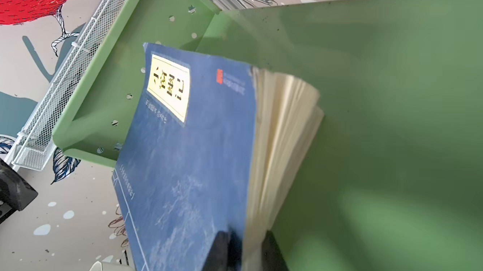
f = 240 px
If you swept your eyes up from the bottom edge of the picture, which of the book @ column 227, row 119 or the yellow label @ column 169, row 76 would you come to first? The book
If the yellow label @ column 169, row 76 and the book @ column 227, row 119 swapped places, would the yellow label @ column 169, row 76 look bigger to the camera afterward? Yes
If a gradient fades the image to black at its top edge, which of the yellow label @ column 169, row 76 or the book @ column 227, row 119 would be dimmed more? The yellow label
